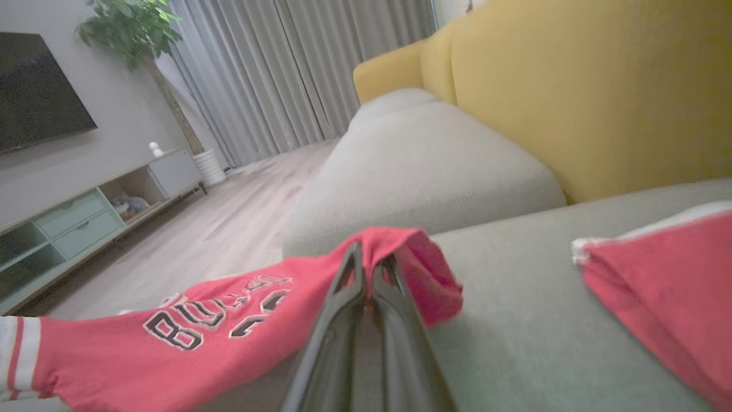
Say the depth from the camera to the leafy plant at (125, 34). Somewhere near 2.28 metres.
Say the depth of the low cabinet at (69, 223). Somewhere near 1.62 metres.
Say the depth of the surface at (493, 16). Somewhere near 0.73 metres.
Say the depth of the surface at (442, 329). Somewhere near 0.21 metres.
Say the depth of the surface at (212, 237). Somewhere near 1.68 metres.
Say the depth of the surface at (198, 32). Somewhere near 3.04 metres.
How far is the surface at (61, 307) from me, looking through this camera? 1.49 metres or so.
